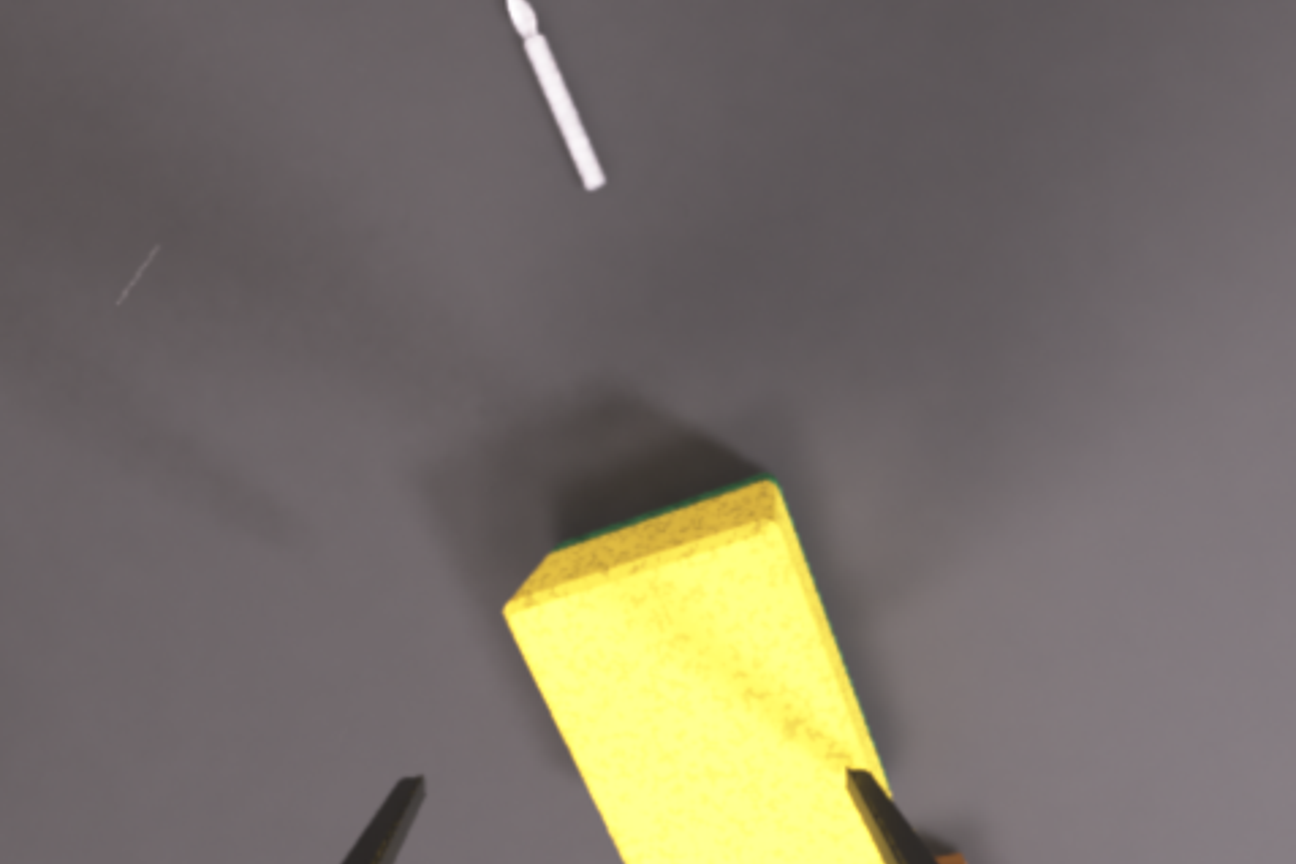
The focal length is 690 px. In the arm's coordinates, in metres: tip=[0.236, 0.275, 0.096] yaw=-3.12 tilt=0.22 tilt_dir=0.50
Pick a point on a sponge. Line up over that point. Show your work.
Sponge: pixel (707, 710)
Spot straight below the gripper: (644, 747)
Gap right in the image ≈ 0.012 m
Gap up in the image ≈ 0.010 m
Image right, in the arm's axes = (cos(yaw), sin(yaw)) = (cos(-3.12), sin(-3.12)) = (-1.000, -0.022)
Image up, in the arm's axes = (-sin(yaw), cos(yaw)) = (0.022, -1.000)
Move = gap right · image right + gap up · image up = 0.012 · (-1.000, -0.022) + 0.010 · (0.022, -1.000) = (-0.012, -0.010) m
Goal = tip + move = (0.236, 0.275) + (-0.012, -0.010) = (0.224, 0.265) m
Distance to move = √((-0.012)² + (-0.010)²) = 0.016 m
Lined up already (within 0.02 m)? 0.016 < 0.02, so yes
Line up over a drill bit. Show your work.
Drill bit: pixel (531, 36)
Spot straight below the gripper: (644, 747)
Gap right in the image ≈ -0.026 m
Gap up in the image ≈ 0.134 m
Image right, in the arm's axes = (cos(yaw), sin(yaw)) = (cos(-3.12), sin(-3.12)) = (-1.000, -0.022)
Image up, in the arm's axes = (-sin(yaw), cos(yaw)) = (0.022, -1.000)
Move = gap right · image right + gap up · image up = -0.026 · (-1.000, -0.022) + 0.134 · (0.022, -1.000) = (0.029, -0.133) m
Goal = tip + move = (0.236, 0.275) + (0.029, -0.133) = (0.265, 0.142) m
Distance to move = √(0.029² + (-0.133)²) = 0.136 m
Lined up already (within 0.02 m)? 0.136 ≥ 0.02, so no
